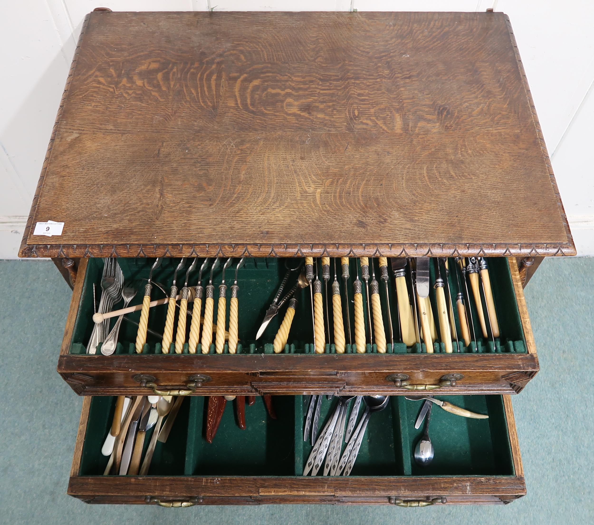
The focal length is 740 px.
- Compute the norm of the vector from the silver fork @ (104, 287) to the serving fork @ (106, 301).
[1] 2 centimeters
[2] 1 centimeter
- [1]
- I want to know how far the silver knife @ (131, 437) is from the camera.
[1] 253 centimeters
[2] 115 centimeters
- [2]
- How far into the scene is the silver fork @ (104, 287), counting from the camera?
[1] 234 centimeters
[2] 107 centimeters
- [2]
